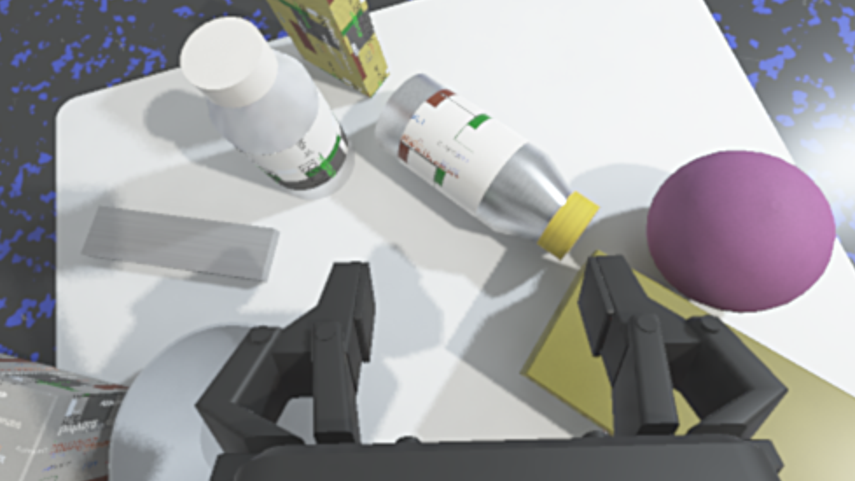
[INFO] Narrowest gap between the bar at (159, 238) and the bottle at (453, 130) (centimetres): 7 cm
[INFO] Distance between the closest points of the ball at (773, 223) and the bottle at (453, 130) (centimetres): 2 cm
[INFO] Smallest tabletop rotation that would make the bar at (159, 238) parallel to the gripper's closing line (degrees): 10 degrees
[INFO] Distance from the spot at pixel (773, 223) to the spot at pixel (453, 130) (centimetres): 13 cm
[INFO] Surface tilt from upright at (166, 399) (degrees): 46 degrees
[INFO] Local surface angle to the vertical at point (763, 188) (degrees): 77 degrees
